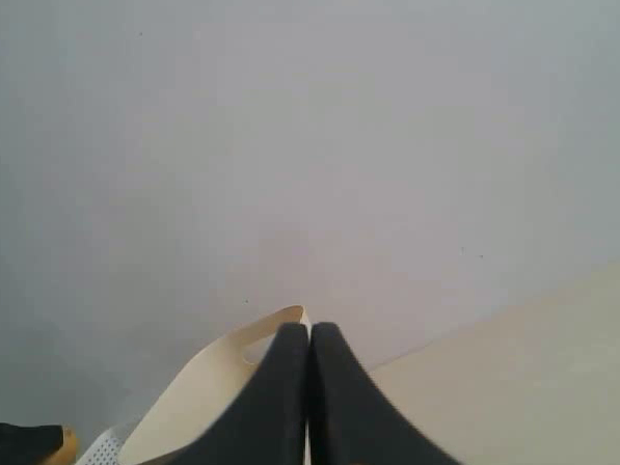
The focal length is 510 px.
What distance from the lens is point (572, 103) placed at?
22.85 inches

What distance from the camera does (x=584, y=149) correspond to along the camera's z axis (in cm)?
59.4

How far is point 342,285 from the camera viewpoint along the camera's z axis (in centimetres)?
67.3

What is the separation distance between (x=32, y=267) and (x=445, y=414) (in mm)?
568

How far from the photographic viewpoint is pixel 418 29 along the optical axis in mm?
574

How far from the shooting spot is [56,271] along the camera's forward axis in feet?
2.331

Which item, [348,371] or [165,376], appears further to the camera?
[165,376]

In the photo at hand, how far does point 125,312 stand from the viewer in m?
0.718

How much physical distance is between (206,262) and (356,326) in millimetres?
219

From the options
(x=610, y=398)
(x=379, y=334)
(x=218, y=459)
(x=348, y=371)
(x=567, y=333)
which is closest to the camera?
(x=218, y=459)

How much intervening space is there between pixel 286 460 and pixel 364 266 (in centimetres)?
60.1

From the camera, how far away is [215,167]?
645 millimetres

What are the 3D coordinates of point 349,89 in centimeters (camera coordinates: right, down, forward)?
(4.7, -16.9, 60.1)

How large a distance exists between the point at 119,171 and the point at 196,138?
113mm

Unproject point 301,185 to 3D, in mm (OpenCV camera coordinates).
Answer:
(-10, -59, 640)

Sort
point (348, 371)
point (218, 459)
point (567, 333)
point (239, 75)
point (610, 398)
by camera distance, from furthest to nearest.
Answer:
point (239, 75), point (567, 333), point (610, 398), point (348, 371), point (218, 459)

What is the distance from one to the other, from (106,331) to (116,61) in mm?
368

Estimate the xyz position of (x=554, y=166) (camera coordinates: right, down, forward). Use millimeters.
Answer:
(285, -77, 602)

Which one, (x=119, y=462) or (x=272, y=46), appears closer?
(x=119, y=462)

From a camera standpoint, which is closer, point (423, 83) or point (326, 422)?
point (326, 422)

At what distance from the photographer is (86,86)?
632mm

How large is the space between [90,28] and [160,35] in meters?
0.086

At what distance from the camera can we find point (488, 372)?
55.8 centimetres
